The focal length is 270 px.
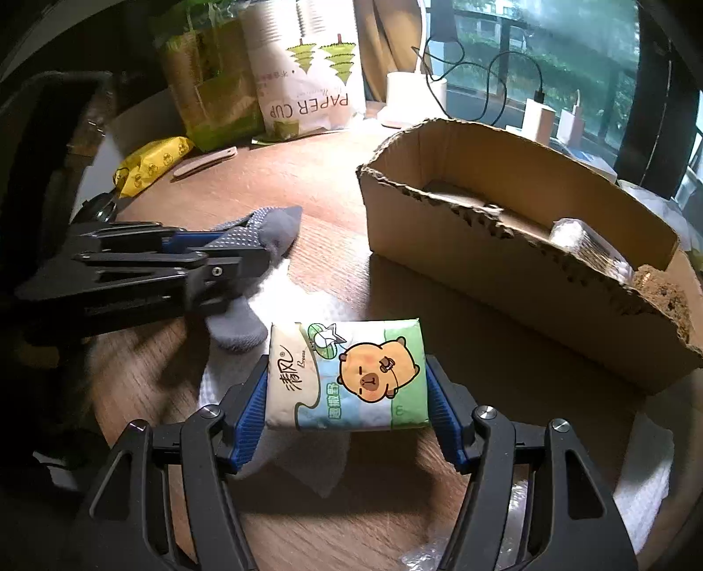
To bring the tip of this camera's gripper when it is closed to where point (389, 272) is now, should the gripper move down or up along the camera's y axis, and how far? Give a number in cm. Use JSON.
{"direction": "up", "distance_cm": 4.6}

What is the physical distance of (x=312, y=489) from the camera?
0.10 m

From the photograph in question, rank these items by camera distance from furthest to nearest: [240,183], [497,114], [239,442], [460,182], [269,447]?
[497,114], [240,183], [460,182], [269,447], [239,442]

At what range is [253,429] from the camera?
8.1 centimetres

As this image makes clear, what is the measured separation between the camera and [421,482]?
0.329 ft

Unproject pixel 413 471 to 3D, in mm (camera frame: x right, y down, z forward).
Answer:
(31, 88, 104)

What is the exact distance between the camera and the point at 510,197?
0.20 metres

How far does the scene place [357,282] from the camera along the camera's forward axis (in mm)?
174

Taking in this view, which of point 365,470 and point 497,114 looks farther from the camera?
point 497,114

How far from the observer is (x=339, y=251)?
193 millimetres

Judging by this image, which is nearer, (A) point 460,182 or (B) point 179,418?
(B) point 179,418

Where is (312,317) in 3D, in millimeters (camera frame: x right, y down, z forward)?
(-21, 18, 162)

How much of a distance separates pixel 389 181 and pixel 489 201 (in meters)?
0.14

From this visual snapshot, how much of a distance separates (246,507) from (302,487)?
34mm

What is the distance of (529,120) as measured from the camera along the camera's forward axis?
0.791 ft

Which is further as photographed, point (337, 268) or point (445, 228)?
point (337, 268)

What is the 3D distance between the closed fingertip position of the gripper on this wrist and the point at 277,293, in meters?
0.07

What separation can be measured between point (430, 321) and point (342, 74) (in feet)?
1.04

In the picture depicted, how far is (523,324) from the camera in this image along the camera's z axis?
14.2 centimetres

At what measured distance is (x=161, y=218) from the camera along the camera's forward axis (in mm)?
250

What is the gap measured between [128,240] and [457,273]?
19.9cm

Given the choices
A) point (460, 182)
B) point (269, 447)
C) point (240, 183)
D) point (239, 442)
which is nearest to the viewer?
point (239, 442)

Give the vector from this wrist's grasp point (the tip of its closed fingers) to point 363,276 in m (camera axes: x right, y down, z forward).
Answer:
(0.009, -0.043, 0.048)

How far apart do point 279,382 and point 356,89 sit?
0.36 m

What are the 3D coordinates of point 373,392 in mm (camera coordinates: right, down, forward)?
(10, 39, 95)

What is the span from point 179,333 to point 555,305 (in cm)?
23.2

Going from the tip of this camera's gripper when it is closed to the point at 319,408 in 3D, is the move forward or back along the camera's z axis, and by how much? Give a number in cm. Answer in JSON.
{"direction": "back", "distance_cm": 3.7}
